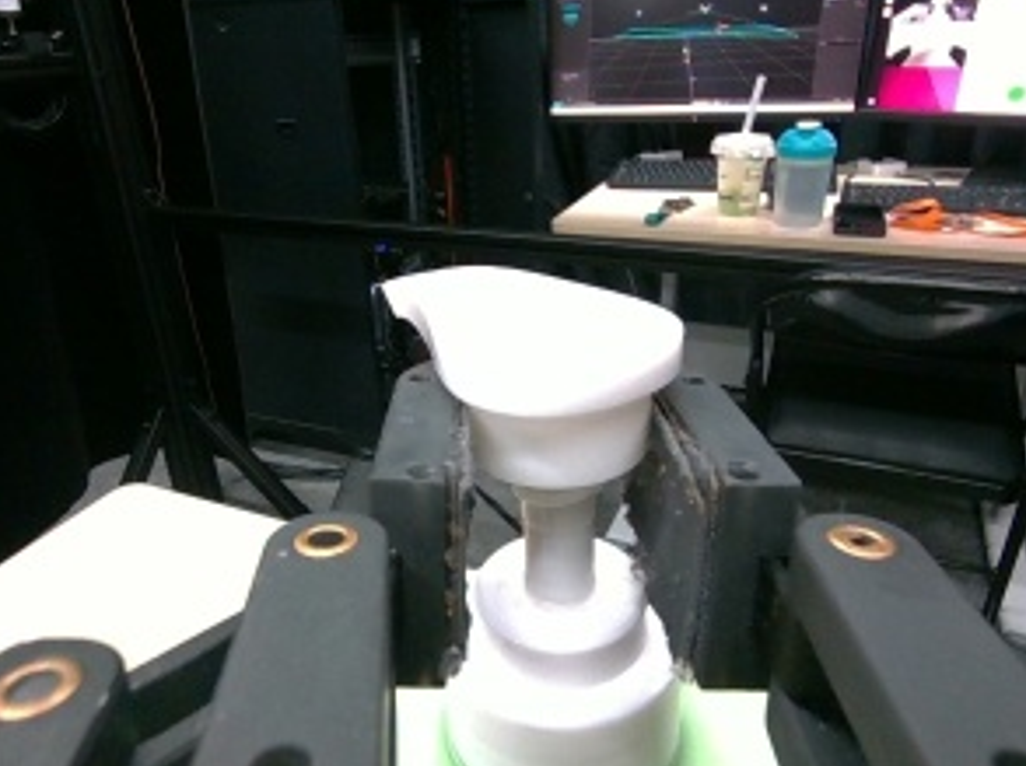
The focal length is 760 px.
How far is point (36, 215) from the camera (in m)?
1.490
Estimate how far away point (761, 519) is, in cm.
7.6
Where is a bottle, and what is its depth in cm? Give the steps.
Position in the image: (810, 145)
Endpoints: (799, 224), (809, 119)
Apparent size = √((809 − 799)² + (224 − 119)²) = 105 px
Physical size ≈ 15.8 cm
Depth = focal length × physical size ÷ apparent size = 760 × 15.8 ÷ 105 = 114.4 cm
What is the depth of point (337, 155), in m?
1.608
